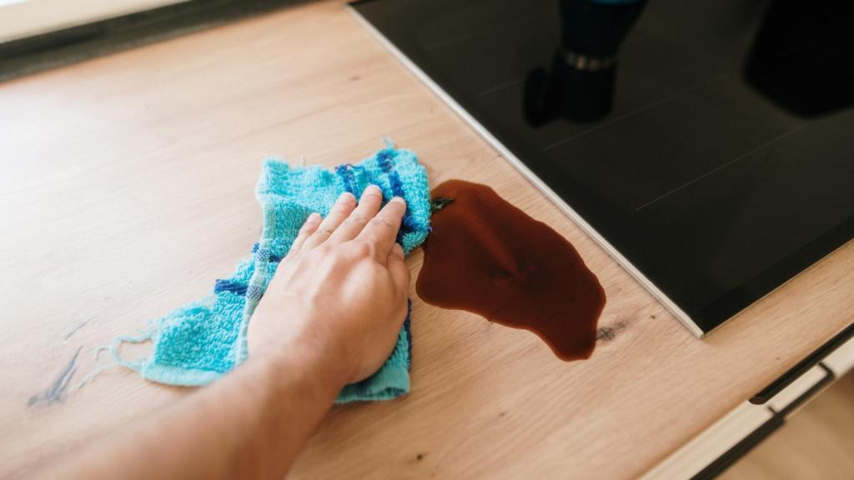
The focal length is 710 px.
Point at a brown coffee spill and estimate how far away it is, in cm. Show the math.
Location: (508, 269)
Opposite edges: (433, 216), (595, 331)
Span in pixels = √((595 - 433)² + (331 - 216)²) = 199 px
Real span ≈ 17.6 cm
Depth = focal length × real span / span in pixels = 710 × 17.6 / 199 = 62.8 cm
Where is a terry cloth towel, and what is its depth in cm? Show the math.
Location: (240, 293)
Opposite edges: (153, 380), (419, 165)
Span in pixels = √((419 - 153)² + (380 - 165)²) = 342 px
Real span ≈ 29.1 cm
Depth = focal length × real span / span in pixels = 710 × 29.1 / 342 = 60.4 cm
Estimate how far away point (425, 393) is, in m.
0.557
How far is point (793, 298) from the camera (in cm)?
62.1
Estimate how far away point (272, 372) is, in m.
0.508
